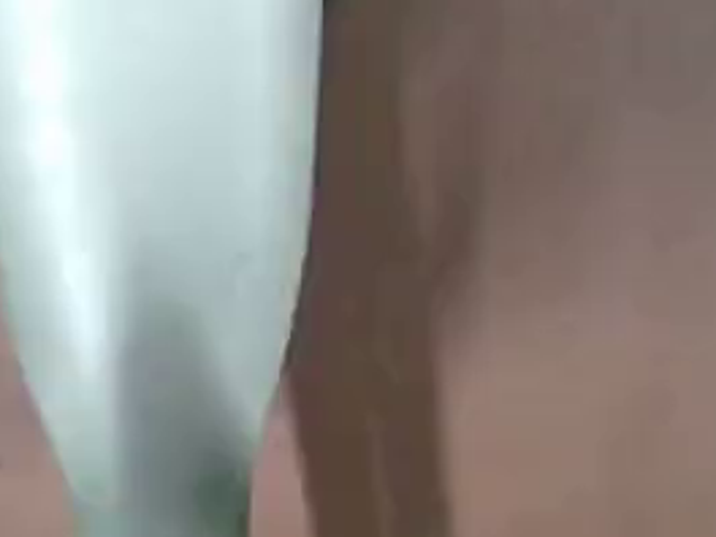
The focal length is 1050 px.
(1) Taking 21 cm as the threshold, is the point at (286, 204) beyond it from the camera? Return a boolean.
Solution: false
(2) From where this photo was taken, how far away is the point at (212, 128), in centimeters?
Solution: Its depth is about 11.1 cm.
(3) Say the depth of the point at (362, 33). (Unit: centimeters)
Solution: It's about 16.2 cm away.
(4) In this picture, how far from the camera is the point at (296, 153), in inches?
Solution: Approximately 4.7 in.
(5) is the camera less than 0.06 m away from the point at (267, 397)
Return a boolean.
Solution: false
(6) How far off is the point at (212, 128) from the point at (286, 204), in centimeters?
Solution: 1.4 cm or so.
